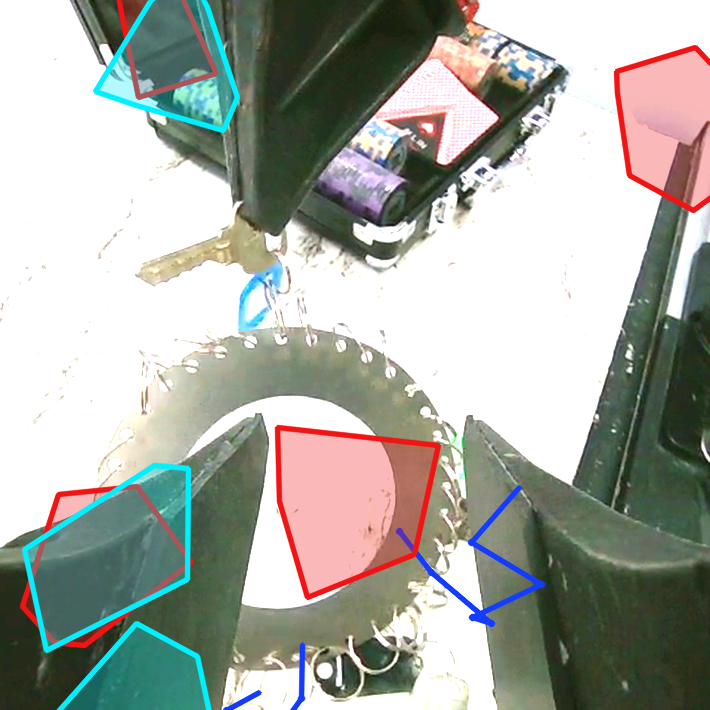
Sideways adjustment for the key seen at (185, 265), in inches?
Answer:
left by 2.1
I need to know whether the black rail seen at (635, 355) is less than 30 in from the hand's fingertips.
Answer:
yes
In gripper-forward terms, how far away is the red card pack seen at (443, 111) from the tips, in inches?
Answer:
13.9
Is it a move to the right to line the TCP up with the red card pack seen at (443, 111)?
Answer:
yes
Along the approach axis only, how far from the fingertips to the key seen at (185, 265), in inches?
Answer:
1.9
